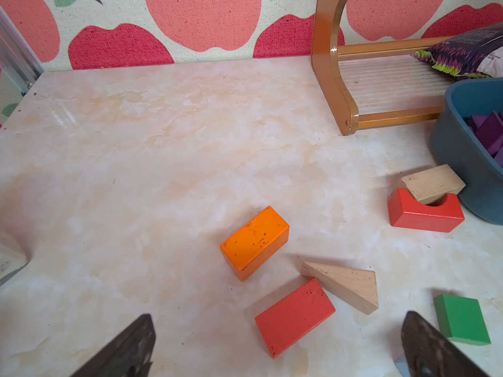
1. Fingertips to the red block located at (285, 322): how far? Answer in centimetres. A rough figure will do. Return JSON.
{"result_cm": 11}
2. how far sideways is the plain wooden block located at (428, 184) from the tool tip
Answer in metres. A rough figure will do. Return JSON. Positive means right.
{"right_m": 0.16}
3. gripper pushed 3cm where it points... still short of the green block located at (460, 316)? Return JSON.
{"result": true}
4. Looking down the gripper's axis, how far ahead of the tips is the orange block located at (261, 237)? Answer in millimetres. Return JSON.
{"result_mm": 112}
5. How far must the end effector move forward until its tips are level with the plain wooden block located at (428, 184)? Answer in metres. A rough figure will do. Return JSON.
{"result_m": 0.16}
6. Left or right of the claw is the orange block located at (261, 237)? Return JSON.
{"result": "left"}
